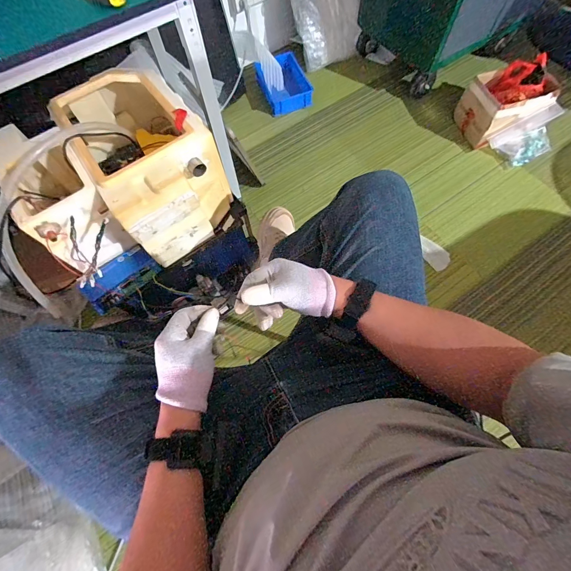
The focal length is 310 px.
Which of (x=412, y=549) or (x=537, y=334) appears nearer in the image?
(x=412, y=549)

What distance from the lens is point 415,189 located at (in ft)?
4.042

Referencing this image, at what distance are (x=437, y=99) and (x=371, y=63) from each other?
0.387 meters

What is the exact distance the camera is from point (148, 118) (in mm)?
801

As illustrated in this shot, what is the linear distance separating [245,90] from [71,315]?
120.1cm

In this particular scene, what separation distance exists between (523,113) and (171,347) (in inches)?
58.32

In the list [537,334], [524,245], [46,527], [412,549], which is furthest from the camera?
[524,245]

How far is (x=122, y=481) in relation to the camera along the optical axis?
0.369 meters

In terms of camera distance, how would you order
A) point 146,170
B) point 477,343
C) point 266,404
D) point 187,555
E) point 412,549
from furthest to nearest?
point 146,170, point 266,404, point 477,343, point 187,555, point 412,549

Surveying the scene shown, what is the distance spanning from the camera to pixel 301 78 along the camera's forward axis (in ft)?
4.548

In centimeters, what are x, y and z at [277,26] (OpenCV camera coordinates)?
(-3.9, -122.3, 139.7)

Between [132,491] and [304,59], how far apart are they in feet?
5.651

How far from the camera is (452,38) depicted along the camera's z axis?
4.448 feet

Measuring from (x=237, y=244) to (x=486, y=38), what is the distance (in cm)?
145.2

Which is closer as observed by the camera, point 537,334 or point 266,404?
point 266,404

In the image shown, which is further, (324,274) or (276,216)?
(276,216)

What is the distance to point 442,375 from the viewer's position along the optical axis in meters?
0.369

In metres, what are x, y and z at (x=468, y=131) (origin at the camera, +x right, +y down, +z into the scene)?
(0.772, -0.659, 1.299)

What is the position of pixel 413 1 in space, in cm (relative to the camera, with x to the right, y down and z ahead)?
(50.2, -113.0, 117.6)

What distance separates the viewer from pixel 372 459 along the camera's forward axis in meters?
0.271

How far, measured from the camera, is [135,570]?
290mm

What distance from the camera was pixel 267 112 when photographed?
1.395 metres
